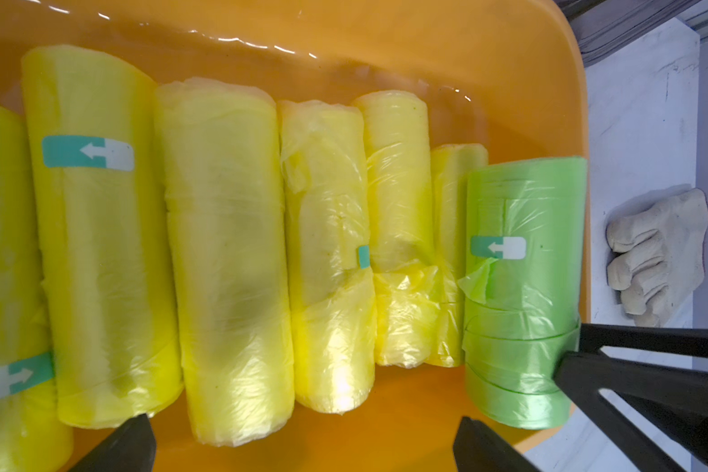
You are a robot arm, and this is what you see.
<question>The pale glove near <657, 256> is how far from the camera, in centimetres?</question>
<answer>Roughly 35.8 centimetres.</answer>
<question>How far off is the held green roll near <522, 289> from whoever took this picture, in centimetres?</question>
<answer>14.9 centimetres.</answer>
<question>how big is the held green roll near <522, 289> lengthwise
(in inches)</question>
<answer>around 5.0 inches</answer>
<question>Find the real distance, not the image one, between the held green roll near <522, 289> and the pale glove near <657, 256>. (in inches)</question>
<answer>roughly 14.4 inches</answer>
